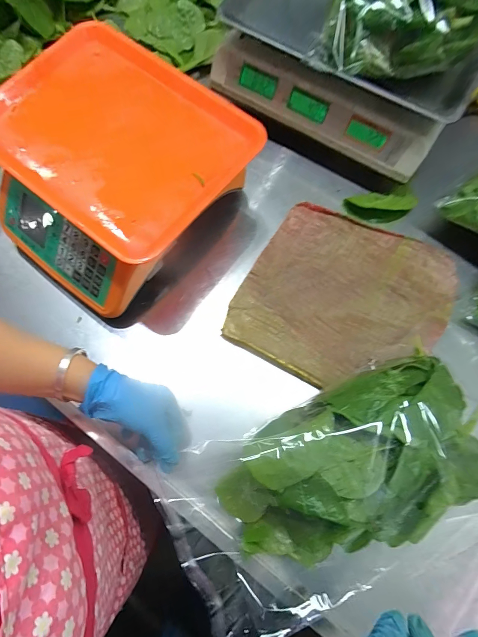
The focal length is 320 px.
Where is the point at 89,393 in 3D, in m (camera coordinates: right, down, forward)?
(-0.145, 0.074, 0.283)

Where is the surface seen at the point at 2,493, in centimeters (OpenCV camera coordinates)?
(-12.3, 9.1, 13.8)

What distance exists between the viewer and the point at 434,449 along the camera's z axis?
1.100ft

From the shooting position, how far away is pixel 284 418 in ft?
1.190

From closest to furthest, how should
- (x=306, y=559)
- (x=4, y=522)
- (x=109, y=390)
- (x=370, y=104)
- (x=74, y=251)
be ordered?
1. (x=4, y=522)
2. (x=109, y=390)
3. (x=306, y=559)
4. (x=74, y=251)
5. (x=370, y=104)

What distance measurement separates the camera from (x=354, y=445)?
1.094 ft

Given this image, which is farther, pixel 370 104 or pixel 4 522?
pixel 370 104

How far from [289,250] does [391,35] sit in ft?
0.811

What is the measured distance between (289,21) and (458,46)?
0.226 metres

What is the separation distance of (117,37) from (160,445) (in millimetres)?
527

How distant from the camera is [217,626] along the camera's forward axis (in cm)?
26.0

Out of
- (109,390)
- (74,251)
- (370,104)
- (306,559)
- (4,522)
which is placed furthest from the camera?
(370,104)

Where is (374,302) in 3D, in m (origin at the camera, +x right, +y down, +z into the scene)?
(0.184, -0.013, 0.493)

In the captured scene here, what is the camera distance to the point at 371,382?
0.376 m

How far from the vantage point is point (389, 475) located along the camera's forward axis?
12.70 inches

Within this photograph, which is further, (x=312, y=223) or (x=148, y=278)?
(x=312, y=223)

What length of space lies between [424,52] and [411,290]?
26.8 centimetres

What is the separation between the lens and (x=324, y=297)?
0.493m

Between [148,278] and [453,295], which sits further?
[453,295]

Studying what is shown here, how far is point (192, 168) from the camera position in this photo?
411 mm

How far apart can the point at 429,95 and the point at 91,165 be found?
1.443 feet

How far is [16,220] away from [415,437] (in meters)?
0.558

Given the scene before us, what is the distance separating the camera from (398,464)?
32.7 cm
